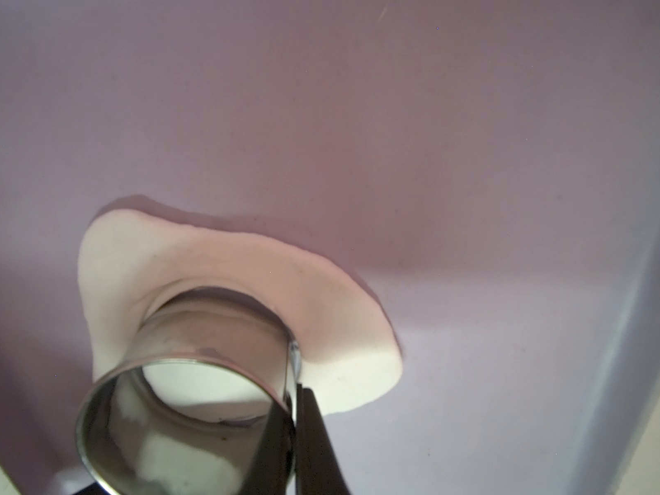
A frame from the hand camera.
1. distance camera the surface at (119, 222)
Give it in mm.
89
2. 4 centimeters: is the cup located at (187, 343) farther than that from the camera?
yes
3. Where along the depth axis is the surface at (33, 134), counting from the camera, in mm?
78
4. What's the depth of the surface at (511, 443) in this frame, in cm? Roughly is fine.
14
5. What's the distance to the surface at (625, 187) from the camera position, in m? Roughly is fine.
0.10
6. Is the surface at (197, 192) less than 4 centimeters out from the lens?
no
